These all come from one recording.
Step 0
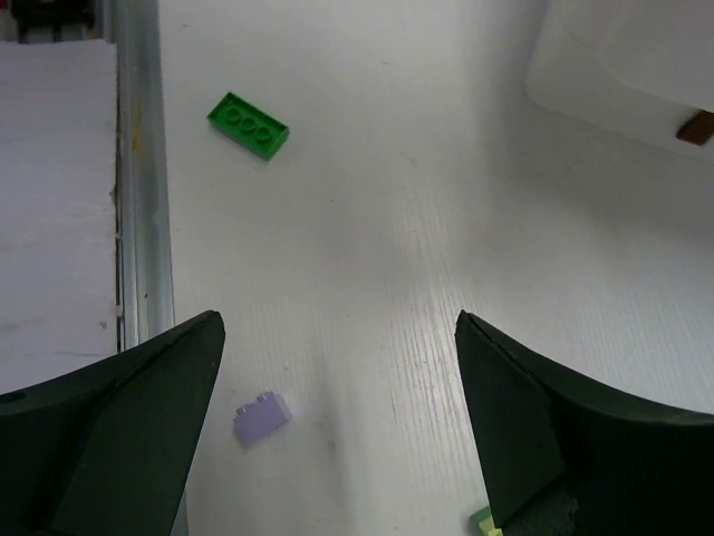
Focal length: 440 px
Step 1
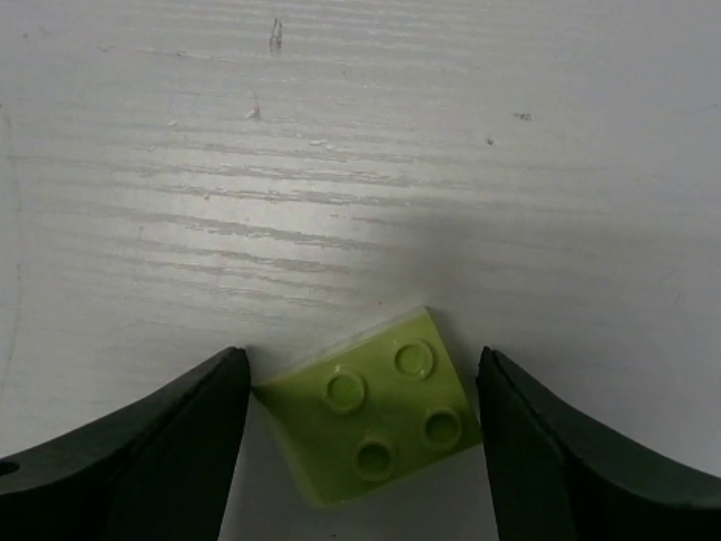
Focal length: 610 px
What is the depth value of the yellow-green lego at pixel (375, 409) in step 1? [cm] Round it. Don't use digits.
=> Thirteen centimetres
